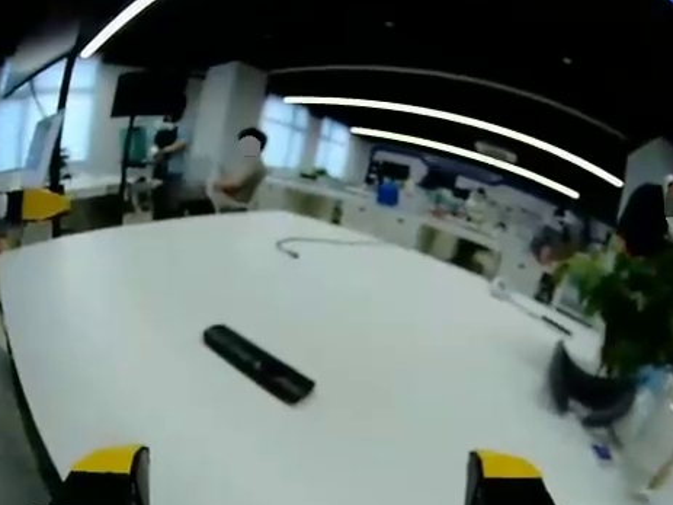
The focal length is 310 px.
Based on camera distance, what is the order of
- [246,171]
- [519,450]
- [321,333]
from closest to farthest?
[519,450], [321,333], [246,171]

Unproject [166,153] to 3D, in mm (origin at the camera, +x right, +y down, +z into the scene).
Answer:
(-1339, -861, 2138)

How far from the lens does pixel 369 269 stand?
2.489 feet

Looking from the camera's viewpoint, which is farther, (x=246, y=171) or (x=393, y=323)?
(x=246, y=171)

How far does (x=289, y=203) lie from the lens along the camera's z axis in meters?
3.243

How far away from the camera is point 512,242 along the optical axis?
2.703 m

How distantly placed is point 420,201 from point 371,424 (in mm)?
3294

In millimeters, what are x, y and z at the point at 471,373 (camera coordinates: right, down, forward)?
(200, 165, 390)

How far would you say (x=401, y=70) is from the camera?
3332 mm

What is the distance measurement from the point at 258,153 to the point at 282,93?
2995 millimetres

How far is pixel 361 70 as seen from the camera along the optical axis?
12.438ft

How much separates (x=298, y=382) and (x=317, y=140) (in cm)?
552.3

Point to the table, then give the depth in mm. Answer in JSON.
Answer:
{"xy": [419, 409], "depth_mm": 296}

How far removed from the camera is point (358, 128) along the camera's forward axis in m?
5.291

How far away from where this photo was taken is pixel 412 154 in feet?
17.091

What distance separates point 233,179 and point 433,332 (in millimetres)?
2097

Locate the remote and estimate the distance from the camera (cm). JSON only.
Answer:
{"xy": [256, 361], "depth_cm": 29.5}

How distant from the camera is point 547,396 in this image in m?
0.361

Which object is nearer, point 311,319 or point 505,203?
point 311,319
